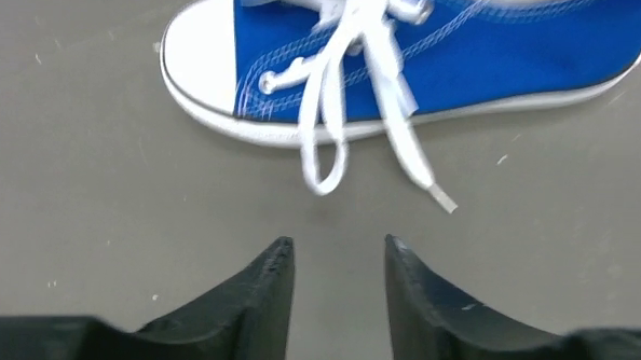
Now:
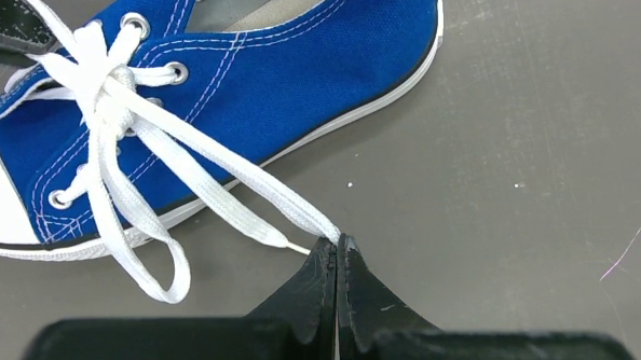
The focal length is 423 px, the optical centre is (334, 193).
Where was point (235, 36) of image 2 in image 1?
[475, 4]
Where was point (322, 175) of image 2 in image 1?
[478, 144]
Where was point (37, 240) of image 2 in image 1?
[232, 109]
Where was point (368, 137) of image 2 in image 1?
[531, 127]
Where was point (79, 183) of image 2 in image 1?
[290, 74]
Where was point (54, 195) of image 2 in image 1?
[265, 76]
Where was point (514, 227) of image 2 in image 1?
[632, 246]
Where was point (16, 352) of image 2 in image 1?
[155, 198]
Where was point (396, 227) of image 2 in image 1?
[526, 210]
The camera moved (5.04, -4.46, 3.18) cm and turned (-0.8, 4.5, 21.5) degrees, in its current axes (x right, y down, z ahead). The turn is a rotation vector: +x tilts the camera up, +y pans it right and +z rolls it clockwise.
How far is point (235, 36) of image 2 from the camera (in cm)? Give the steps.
Same point in image 1: (475, 4)
Lens distortion: small
With the camera's turn undone = (475, 4) rotated by (0.8, -4.5, -21.5) degrees = (362, -32)
Disparity in x = 362 - 235 = 127 px
Pixels from centre = 362 - 334 = 28 px
Depth = (focal length * move right - pixels from centre * move ahead) / disparity = (423 * 5.04 - 28 * 3.18) / 127 = (2131.92 - 89.04) / 127 = 2042.88 / 127 = 16.1 cm
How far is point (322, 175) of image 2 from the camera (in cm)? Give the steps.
Same point in image 1: (478, 144)
Lens distortion: small
With the camera's turn undone = (478, 144) rotated by (0.8, -4.5, -21.5) degrees = (415, 97)
Disparity in x = 415 - 322 = 93 px
Pixels from centre = 415 - 334 = 81 px
Depth = (focal length * move right - pixels from centre * move ahead) / disparity = (423 * 5.04 - 81 * 3.18) / 93 = (2131.92 - 257.58) / 93 = 1874.34 / 93 = 20.2 cm
